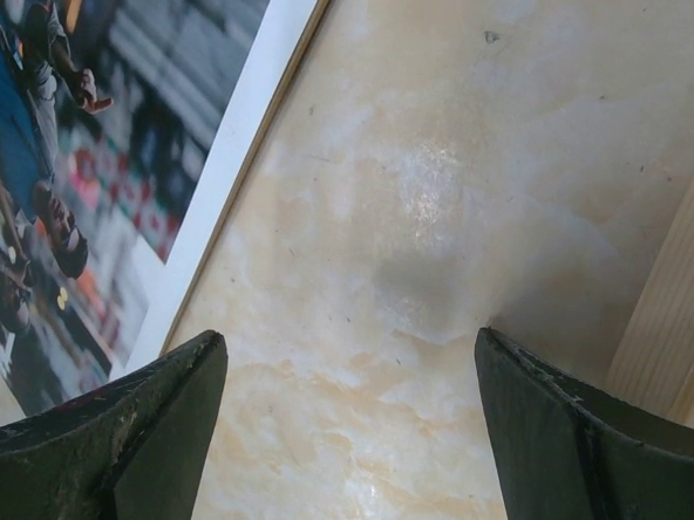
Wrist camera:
Q1. In this image, is the spot at [266, 488] over 130mm away from the camera? (yes/no)
A1. yes

Q2. Depth estimate for the spot at [89, 334], please. In mm, please. Tell me briefly.
A2. It's roughly 294mm from the lens.

Q3. In this picture, how far from the camera is the spot at [551, 329] in mm? Tell me briefly.
A3. 136mm from the camera.

Q4. What's the distance from my viewpoint to the spot at [652, 368] in mm? Tell me briefly.
A4. About 123mm.

Q5. How much extra depth does the spot at [175, 398] have over the spot at [598, 507] in mm? Tell me briefly.
A5. Close to 34mm.

